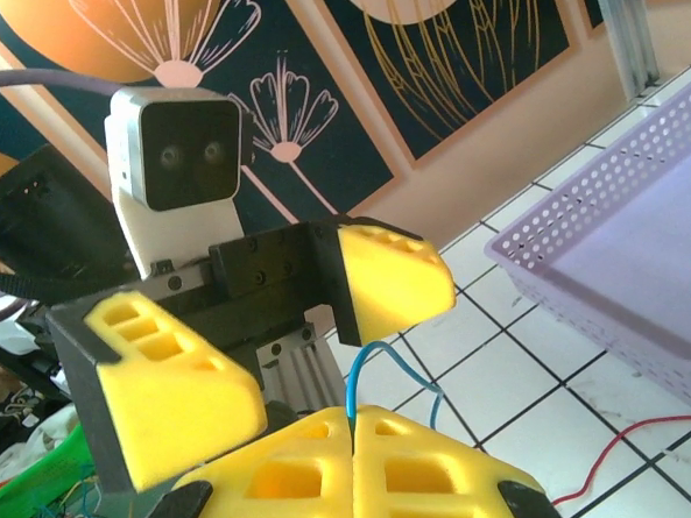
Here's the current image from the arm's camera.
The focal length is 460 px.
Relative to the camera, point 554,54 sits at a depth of 72.7 cm.
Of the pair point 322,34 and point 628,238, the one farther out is point 322,34.
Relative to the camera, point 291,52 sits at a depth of 62.1 cm.
